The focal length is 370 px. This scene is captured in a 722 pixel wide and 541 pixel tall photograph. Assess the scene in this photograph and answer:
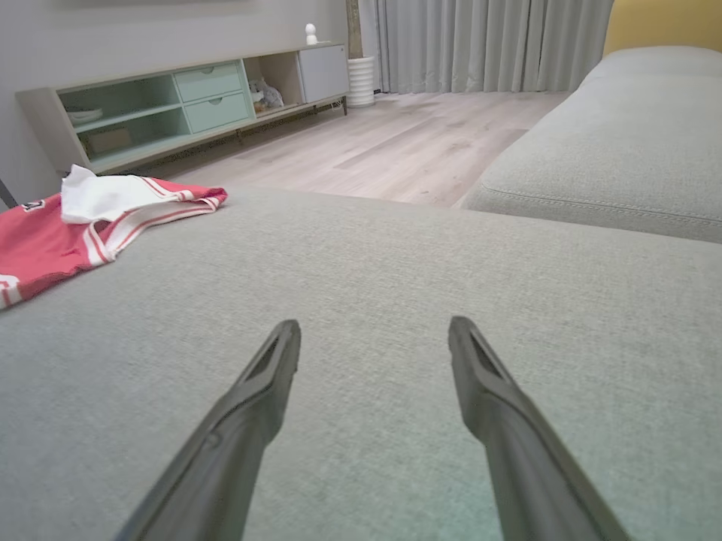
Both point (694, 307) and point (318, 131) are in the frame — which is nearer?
point (694, 307)

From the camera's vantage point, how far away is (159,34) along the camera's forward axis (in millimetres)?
2114

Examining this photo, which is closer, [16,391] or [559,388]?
[559,388]

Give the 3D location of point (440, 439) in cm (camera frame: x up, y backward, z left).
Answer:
(-7.2, -15.1, -3.4)

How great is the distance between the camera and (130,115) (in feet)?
5.96

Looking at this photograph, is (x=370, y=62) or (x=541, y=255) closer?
(x=541, y=255)

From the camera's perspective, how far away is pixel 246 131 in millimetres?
2788

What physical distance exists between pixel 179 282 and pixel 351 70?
319.4 cm

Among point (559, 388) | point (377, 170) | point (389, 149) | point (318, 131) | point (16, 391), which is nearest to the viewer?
point (559, 388)

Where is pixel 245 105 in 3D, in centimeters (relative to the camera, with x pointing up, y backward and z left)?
(96.3, -225.2, 67.5)

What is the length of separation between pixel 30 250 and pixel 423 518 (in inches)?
18.19

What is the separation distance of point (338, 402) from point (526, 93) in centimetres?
359.4

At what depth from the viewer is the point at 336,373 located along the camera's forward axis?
0.19 meters

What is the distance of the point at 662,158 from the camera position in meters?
0.48

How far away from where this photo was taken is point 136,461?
0.547 ft

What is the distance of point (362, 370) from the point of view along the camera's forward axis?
18.9 centimetres

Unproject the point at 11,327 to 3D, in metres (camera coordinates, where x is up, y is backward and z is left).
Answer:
(-0.045, -0.283, 0.273)

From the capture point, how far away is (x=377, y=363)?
19.2 cm

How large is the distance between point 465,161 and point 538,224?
1506 mm

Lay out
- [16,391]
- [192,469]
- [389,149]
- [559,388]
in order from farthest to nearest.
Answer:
[389,149]
[16,391]
[559,388]
[192,469]

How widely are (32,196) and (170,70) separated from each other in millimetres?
885

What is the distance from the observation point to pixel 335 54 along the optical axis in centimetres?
275.3

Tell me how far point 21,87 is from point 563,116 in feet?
7.20
